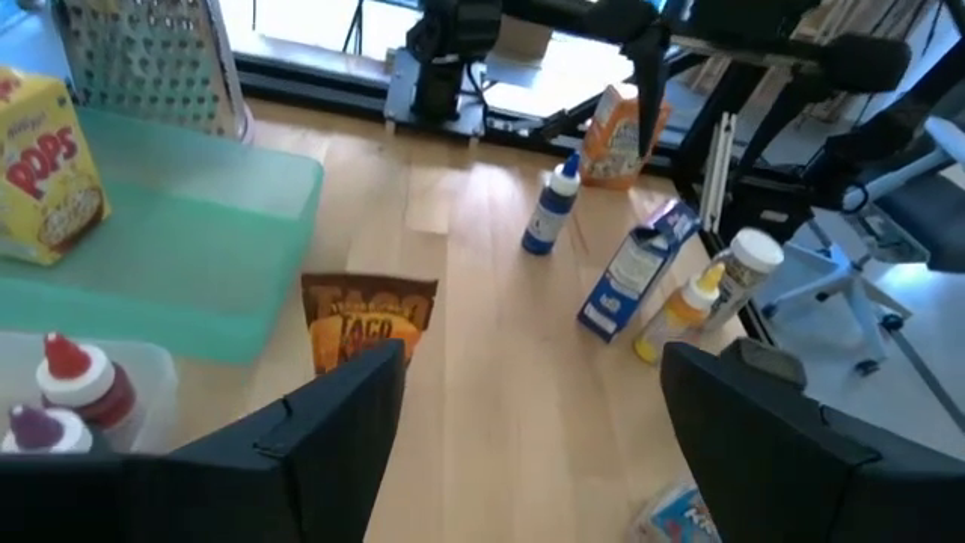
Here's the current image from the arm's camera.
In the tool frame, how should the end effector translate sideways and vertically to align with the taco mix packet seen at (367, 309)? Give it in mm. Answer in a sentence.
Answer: The gripper should go 85 millimetres to the left and 68 millimetres down.
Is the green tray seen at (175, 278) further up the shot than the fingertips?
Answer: Yes.
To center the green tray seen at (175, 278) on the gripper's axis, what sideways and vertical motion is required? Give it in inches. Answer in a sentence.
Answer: It's 10.4 inches to the left and 3.2 inches down in the gripper's frame.
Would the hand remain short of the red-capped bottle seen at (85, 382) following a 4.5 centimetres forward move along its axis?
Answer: yes
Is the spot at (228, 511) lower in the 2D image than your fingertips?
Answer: Yes.
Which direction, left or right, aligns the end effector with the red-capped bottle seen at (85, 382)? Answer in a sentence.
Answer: To bring the tool in line with the red-capped bottle seen at (85, 382), nudge it left.
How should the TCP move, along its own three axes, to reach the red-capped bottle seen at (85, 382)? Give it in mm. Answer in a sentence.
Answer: The gripper should go 203 millimetres to the left, 71 millimetres down and 103 millimetres forward.
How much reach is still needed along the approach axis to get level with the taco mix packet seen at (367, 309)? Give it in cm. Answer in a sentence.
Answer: The forward offset of the taco mix packet seen at (367, 309) from the gripper's fingertips along the approach axis is 18.0 centimetres.
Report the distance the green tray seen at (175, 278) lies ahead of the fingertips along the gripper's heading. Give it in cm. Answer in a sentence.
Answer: The approach-axis offset between the TCP and the green tray seen at (175, 278) is 27.1 centimetres.
